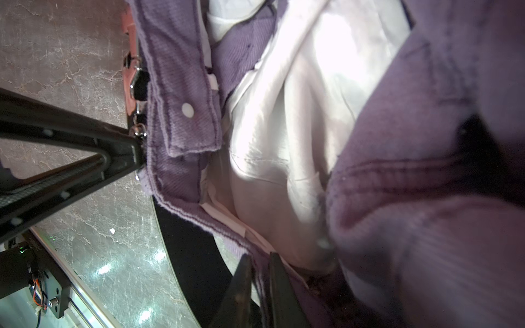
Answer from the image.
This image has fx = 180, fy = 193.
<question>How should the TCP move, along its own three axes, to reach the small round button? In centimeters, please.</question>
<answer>3.9 to the left / 6.6 up / 3.8 forward</answer>
